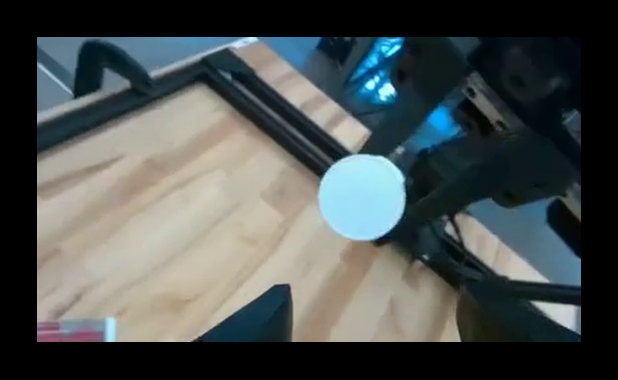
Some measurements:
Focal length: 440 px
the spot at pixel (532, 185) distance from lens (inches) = 7
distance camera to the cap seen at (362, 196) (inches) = 5
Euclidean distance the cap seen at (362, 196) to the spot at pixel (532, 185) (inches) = 3
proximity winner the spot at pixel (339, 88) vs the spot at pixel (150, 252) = spot at pixel (150, 252)
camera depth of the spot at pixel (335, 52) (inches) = 101
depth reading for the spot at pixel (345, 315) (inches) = 20
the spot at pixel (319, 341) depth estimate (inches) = 19
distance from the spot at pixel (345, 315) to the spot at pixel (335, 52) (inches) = 89
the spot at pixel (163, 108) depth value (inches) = 23
